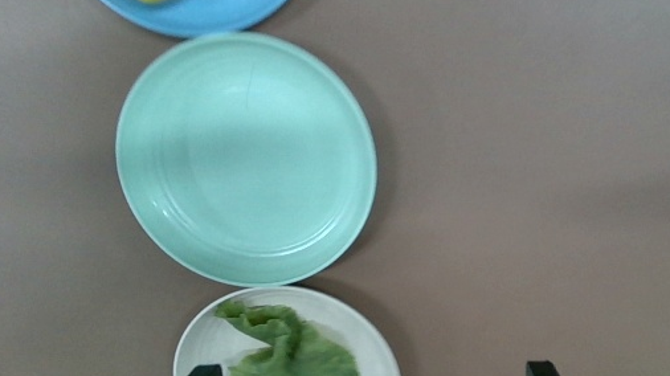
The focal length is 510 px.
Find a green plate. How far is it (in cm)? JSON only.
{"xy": [246, 148], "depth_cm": 37.8}
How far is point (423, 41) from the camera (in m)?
0.37
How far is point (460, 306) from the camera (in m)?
0.43
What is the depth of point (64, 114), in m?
0.38
